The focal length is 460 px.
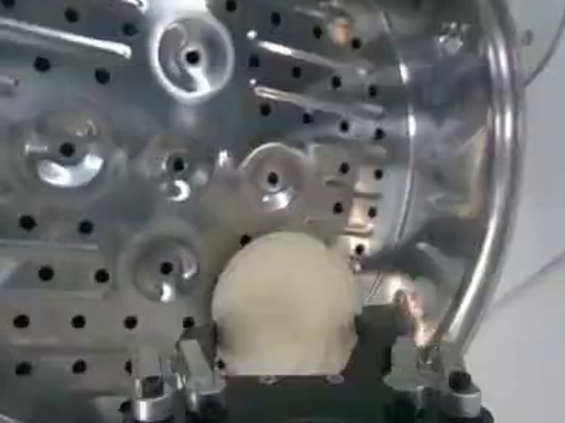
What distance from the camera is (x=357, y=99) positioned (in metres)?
0.26

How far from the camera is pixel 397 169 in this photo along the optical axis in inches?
10.63

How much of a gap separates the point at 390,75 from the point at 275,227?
0.11 m

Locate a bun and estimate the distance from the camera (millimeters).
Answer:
(283,306), 207 millimeters

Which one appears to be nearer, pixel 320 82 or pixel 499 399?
pixel 320 82

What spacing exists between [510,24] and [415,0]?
5.2 centimetres

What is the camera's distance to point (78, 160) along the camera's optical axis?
206 mm

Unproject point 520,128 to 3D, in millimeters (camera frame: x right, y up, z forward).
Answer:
(109, 38, 215)

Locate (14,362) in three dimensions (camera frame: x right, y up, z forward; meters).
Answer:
(-0.124, -0.070, 0.205)

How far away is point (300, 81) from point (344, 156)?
47 mm

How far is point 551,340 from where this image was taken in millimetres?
477

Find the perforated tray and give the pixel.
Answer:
(24,154)

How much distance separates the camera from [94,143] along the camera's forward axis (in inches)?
8.19

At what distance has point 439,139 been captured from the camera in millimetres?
252

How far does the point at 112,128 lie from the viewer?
0.689ft

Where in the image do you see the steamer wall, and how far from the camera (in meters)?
[489,197], 0.227 meters

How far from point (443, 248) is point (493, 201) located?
0.04 metres

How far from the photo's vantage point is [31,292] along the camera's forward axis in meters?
0.21

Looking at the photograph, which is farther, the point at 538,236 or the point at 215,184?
the point at 538,236

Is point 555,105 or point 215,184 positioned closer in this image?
point 215,184
